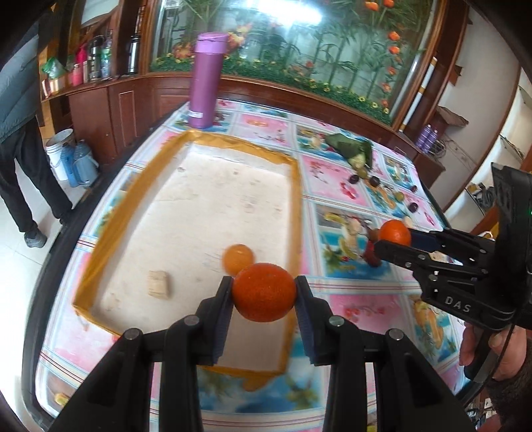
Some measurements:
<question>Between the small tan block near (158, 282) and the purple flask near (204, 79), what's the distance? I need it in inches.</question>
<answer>15.0 inches or so.</answer>
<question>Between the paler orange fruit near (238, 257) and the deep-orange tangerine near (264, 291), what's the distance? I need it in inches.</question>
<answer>3.8 inches or so.</answer>
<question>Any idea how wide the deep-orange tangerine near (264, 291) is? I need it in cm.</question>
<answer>Around 3.4 centimetres across.</answer>
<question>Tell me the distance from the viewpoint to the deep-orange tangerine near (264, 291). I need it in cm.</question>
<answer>9.9 centimetres or so.</answer>
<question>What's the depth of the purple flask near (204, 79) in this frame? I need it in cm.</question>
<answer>Somewhere near 31.6 centimetres.</answer>
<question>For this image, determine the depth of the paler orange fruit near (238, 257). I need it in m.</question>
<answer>About 0.191 metres from the camera.</answer>
